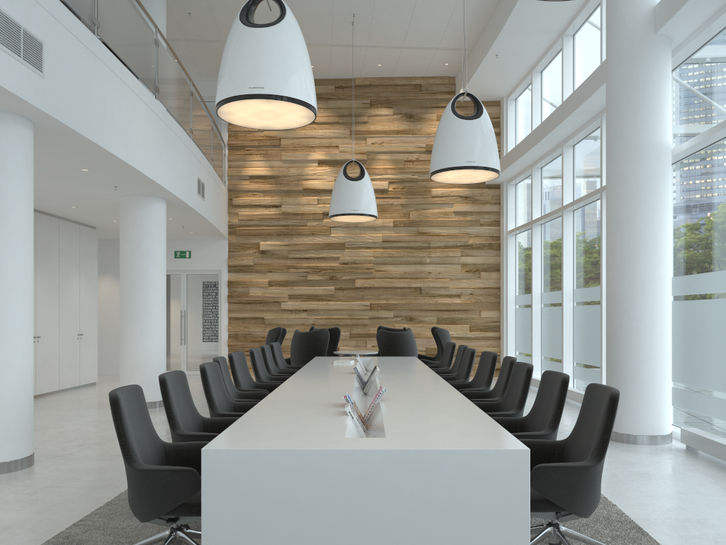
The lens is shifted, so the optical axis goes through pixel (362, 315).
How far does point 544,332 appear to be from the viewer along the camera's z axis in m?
12.0

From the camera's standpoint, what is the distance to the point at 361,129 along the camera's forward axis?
1416 cm

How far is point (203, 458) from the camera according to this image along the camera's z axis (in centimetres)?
287

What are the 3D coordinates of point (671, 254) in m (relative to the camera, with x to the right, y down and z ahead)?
(3.28, -0.66, 6.69)

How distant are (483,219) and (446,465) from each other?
11763mm

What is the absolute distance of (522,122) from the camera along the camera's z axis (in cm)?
1327

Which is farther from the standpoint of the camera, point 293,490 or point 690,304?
point 690,304

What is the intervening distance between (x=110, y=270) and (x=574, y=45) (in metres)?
10.7

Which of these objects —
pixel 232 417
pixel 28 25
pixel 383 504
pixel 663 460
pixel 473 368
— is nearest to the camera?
pixel 383 504

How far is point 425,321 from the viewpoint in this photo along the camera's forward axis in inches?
555

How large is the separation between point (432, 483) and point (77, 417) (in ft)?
22.6

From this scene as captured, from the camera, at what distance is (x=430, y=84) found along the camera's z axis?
14.1 metres

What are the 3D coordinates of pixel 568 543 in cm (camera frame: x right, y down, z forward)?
(106, 117, 322)

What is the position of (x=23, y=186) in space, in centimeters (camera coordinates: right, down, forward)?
(-298, -114, 553)

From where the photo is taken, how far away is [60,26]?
5671 mm

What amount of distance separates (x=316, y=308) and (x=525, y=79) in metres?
6.46

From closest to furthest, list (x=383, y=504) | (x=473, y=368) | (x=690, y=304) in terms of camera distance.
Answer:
(x=383, y=504) < (x=690, y=304) < (x=473, y=368)

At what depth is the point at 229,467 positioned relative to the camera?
9.41 ft

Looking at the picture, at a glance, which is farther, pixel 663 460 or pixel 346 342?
pixel 346 342

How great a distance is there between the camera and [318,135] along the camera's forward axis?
46.5ft

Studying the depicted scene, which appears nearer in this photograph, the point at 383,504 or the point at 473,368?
the point at 383,504

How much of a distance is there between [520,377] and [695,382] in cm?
298

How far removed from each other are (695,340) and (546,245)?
5316mm
